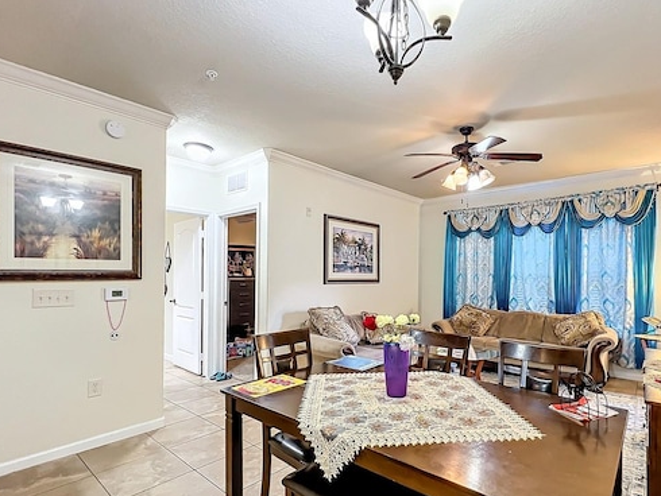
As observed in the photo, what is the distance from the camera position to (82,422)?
287 centimetres

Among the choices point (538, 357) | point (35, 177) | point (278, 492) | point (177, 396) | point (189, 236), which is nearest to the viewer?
point (538, 357)

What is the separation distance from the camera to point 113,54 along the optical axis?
255 cm

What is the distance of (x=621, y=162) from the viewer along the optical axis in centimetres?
407

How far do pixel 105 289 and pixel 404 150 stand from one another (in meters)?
2.97

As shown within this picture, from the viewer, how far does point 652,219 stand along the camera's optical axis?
4094 mm

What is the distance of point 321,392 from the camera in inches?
66.1

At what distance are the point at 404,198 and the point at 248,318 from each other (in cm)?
343

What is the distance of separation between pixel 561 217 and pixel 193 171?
469cm

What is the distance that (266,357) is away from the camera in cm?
236

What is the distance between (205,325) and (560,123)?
4326 mm

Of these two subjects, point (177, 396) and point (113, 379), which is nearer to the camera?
point (113, 379)

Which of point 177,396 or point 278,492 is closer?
point 278,492

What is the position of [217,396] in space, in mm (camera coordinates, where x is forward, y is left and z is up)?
(3950, 1142, -1559)

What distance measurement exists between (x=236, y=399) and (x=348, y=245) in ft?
11.6

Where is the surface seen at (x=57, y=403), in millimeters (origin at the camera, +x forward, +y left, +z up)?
(2783, 1883, -1102)

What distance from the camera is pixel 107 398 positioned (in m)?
3.00

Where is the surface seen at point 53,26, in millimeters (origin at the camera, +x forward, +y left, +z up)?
(2321, 1468, 1179)

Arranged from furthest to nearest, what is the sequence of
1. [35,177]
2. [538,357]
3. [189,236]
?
[189,236] > [35,177] > [538,357]

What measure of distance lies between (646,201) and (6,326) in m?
6.11

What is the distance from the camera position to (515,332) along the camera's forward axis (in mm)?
4761

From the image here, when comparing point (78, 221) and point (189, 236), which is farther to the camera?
point (189, 236)

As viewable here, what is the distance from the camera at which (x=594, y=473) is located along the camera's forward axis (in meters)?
0.93
